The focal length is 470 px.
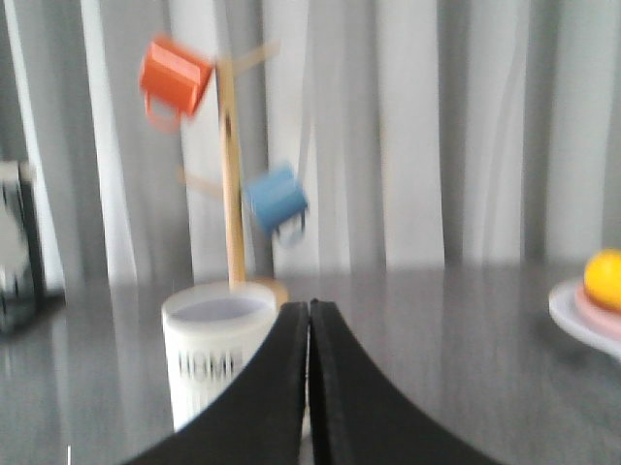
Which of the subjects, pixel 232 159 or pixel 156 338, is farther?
pixel 232 159

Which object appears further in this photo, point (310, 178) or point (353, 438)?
point (310, 178)

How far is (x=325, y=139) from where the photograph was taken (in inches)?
29.12

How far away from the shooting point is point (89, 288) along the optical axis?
0.731 meters

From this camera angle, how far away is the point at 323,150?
743mm

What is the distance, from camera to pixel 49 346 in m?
0.522

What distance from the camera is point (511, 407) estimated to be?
38.6 cm

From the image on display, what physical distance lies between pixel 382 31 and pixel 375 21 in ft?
0.081

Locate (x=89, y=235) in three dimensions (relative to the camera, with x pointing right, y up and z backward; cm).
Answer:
(-37.5, -2.2, -80.0)

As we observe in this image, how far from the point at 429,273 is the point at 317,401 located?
66.7 cm

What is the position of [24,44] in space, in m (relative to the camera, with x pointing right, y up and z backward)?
(-0.432, 0.267, -0.715)

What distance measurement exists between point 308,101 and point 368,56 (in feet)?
0.386

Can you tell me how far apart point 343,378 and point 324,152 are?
67.8 centimetres

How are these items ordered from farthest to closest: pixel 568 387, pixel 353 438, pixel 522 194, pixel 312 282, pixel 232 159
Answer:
1. pixel 522 194
2. pixel 312 282
3. pixel 232 159
4. pixel 568 387
5. pixel 353 438

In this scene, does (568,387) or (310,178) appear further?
(310,178)

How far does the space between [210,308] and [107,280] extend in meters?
0.458

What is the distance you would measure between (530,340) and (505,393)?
11.2 cm

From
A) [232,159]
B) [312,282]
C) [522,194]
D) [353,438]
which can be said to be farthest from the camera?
[522,194]

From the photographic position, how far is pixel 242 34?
0.749m

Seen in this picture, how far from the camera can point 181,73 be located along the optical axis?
1.825 ft

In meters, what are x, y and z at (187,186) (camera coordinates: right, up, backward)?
(-0.207, 0.059, -0.782)

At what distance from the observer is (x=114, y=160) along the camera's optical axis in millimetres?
744

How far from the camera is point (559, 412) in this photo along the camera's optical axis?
37.8cm
